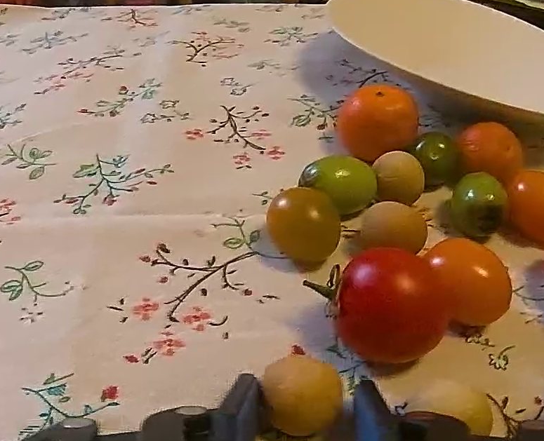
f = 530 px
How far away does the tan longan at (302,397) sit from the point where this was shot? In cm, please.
Estimated at 14.4 cm.
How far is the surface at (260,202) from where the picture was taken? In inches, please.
The depth is 9.5 in.
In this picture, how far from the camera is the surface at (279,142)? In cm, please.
About 28.1 cm from the camera.
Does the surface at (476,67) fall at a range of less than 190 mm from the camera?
nope
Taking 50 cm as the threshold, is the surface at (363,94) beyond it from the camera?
nope
